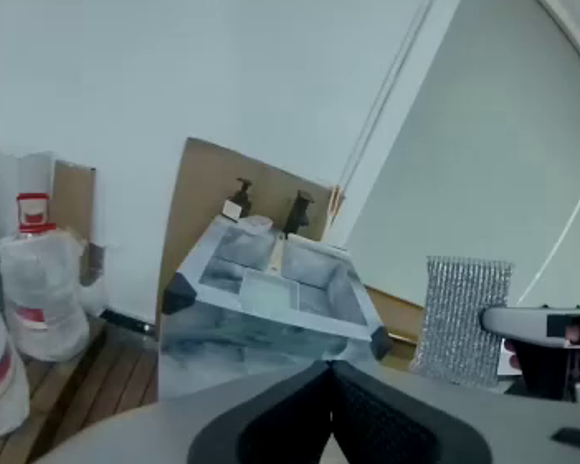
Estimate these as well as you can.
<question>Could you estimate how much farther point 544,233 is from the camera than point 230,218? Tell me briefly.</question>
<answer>The extra depth of point 544,233 over point 230,218 is 465 mm.</answer>
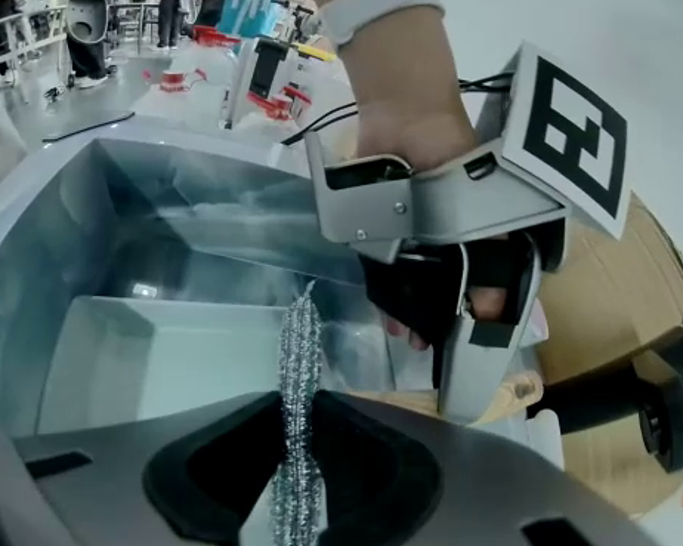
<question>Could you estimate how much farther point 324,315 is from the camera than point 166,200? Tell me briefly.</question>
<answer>The extra depth of point 324,315 over point 166,200 is 105 mm.</answer>
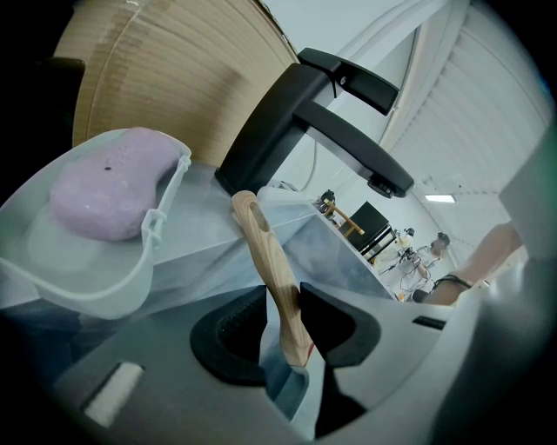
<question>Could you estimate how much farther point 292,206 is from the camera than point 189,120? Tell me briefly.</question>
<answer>The extra depth of point 292,206 over point 189,120 is 129 mm.</answer>
